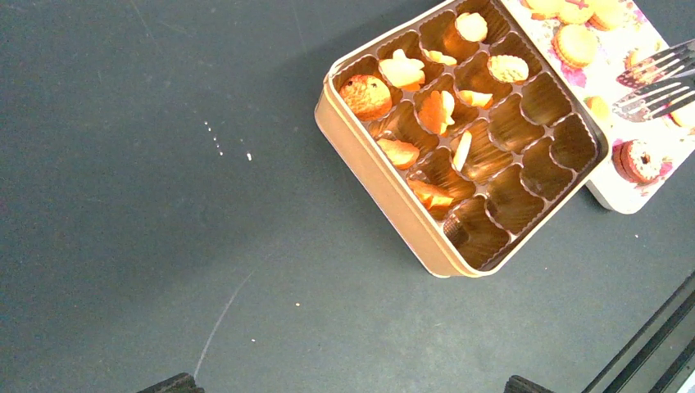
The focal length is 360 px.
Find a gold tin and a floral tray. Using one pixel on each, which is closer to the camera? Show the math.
Gold tin: pixel (539, 145), depth ≈ 28.7 cm
Floral tray: pixel (621, 196), depth ≈ 34.8 cm
Depths: 28.7 < 34.8
Closer to the camera: gold tin
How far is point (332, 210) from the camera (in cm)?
27.8
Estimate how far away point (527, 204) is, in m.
0.274
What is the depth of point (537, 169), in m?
0.297
